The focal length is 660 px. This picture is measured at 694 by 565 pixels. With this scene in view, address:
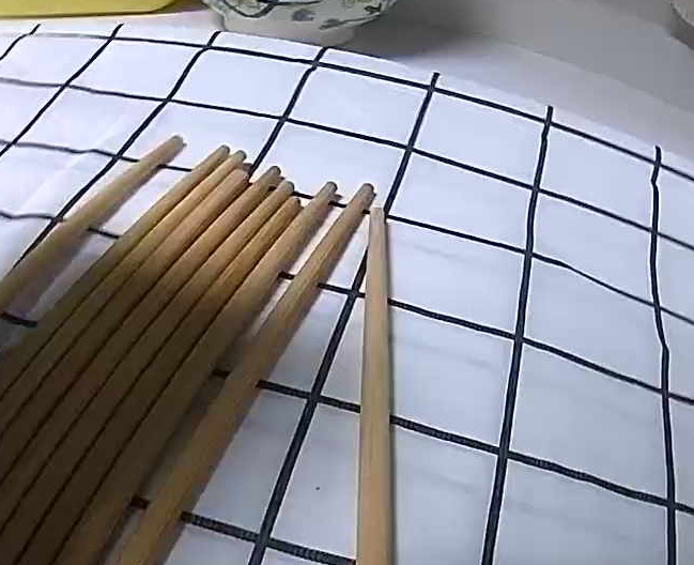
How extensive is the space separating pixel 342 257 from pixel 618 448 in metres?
0.094

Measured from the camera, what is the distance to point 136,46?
0.882ft

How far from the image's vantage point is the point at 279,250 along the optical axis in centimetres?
18.9

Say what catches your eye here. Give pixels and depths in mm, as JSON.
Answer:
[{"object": "single chopstick", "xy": [376, 390], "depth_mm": 158}]

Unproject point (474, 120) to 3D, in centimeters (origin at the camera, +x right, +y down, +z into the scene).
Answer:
(4.8, -6.5, 24.9)

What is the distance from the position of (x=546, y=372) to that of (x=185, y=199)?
0.392ft

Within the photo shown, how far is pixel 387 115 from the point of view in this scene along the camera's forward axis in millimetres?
247

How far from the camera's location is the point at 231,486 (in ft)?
0.442

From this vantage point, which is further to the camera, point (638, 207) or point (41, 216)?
point (638, 207)

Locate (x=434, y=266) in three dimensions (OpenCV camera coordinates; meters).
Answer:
(0.026, -0.005, 0.196)

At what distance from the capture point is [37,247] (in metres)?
0.181

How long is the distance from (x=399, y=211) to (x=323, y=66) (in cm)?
8.6

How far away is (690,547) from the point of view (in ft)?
0.453

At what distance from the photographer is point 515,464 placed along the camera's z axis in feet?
0.488

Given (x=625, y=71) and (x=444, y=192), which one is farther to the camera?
(x=625, y=71)

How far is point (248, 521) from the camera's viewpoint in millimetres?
129

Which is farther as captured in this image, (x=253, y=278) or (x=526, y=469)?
(x=253, y=278)

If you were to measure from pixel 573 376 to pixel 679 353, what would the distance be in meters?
0.045
